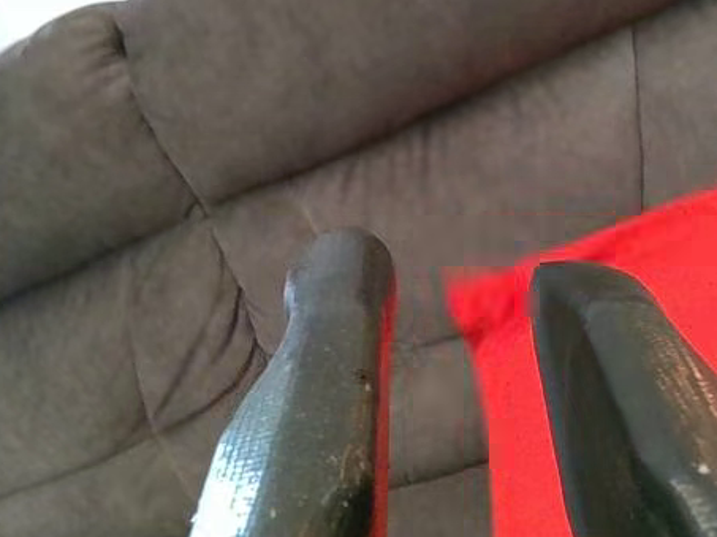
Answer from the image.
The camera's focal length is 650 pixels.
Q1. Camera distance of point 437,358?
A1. 0.575 m.

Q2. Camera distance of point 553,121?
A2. 0.492 m.

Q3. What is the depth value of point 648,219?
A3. 0.474 m.

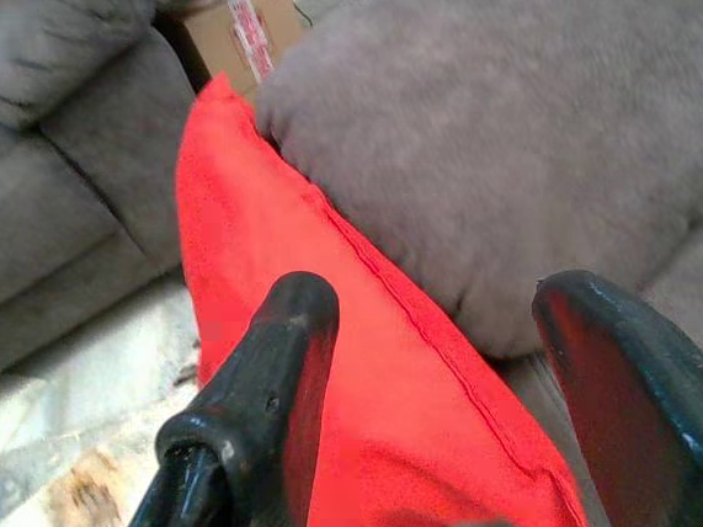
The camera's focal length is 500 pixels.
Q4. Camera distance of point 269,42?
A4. 1.000 m.

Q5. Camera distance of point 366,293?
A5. 0.235 m.

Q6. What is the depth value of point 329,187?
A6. 0.293 m.

